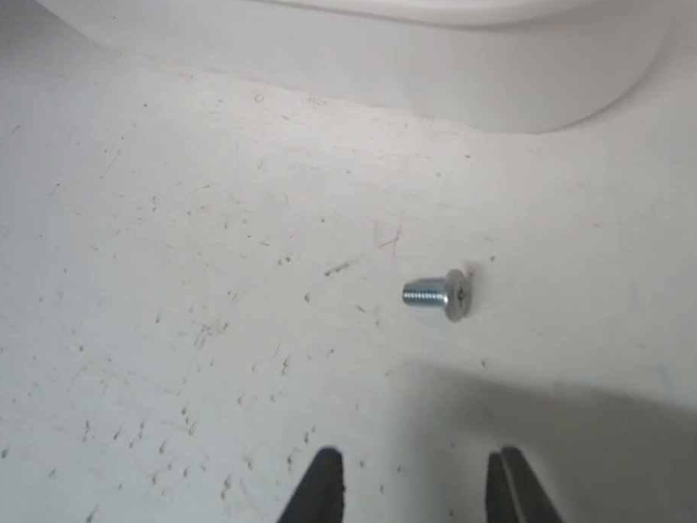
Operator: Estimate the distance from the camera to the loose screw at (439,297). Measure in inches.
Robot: 5.2
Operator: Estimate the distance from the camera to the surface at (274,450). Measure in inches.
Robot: 5.5
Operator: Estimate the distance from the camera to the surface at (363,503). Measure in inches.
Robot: 5.1
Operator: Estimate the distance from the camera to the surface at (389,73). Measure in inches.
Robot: 5.1
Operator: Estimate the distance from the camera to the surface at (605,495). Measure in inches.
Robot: 4.4
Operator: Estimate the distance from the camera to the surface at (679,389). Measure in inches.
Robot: 4.4
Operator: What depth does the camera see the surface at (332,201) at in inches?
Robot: 6.1
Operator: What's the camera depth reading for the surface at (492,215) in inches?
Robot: 5.4
